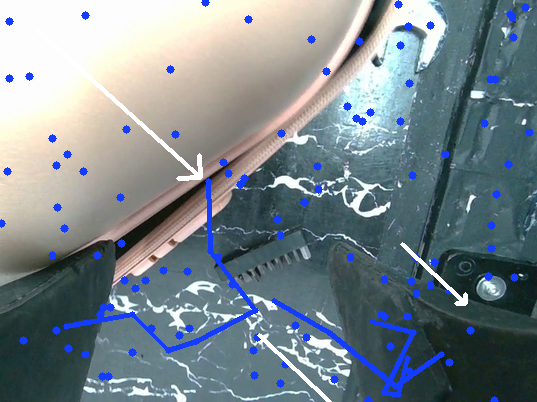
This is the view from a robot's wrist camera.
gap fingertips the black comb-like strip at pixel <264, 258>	14 cm.
